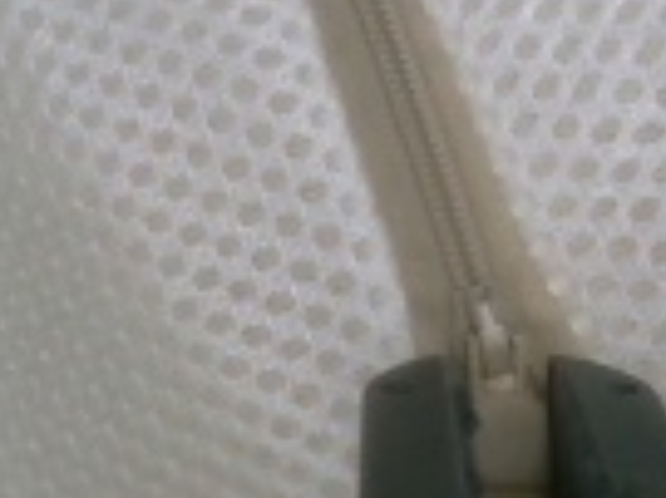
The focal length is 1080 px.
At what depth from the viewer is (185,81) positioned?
109mm

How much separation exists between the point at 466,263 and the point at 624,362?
18 mm

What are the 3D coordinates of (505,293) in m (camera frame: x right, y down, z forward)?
(0.016, 0.004, 0.099)

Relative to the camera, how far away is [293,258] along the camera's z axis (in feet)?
0.34

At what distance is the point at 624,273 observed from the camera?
0.10 meters

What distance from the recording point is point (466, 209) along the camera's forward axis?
101mm

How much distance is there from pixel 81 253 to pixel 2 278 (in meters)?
0.01

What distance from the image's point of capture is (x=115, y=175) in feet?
0.36

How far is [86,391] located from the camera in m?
0.12

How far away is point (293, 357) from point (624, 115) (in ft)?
0.12

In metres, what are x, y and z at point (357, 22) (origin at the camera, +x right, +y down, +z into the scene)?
(0.003, -0.022, 0.106)

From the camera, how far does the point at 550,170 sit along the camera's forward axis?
10.1 cm

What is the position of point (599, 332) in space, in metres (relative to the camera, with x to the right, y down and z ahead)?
(0.025, 0.008, 0.100)

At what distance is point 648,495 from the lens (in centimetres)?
7.5

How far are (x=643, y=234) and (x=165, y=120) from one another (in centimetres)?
4.7

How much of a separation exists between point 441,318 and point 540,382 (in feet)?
0.04

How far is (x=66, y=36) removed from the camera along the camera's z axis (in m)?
0.11
